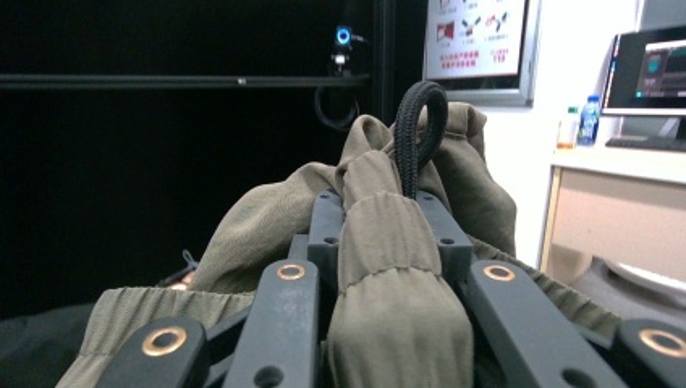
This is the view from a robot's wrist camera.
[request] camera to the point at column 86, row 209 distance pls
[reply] about 1.18 m
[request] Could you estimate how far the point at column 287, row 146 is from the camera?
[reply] about 1.61 m
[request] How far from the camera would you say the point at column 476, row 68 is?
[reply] about 1.64 m
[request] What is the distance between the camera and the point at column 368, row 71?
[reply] about 1.70 m
